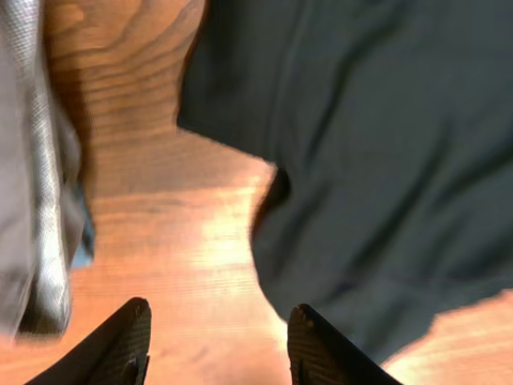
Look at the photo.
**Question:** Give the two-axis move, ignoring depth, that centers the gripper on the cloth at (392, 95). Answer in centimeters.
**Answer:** Right by 11.1 centimeters; up by 3.1 centimeters

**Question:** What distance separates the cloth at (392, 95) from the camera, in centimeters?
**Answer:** About 22.3 centimeters

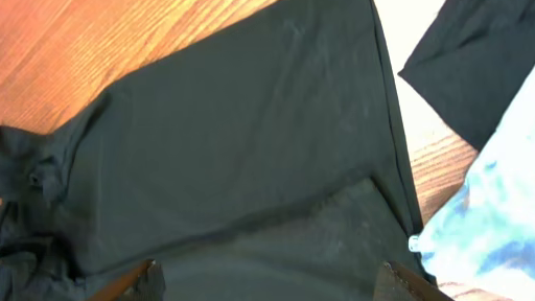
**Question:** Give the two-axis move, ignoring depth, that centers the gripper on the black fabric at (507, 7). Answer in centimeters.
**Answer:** Right by 14.0 centimeters; up by 6.8 centimeters

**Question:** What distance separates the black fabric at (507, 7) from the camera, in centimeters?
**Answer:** About 19.8 centimeters

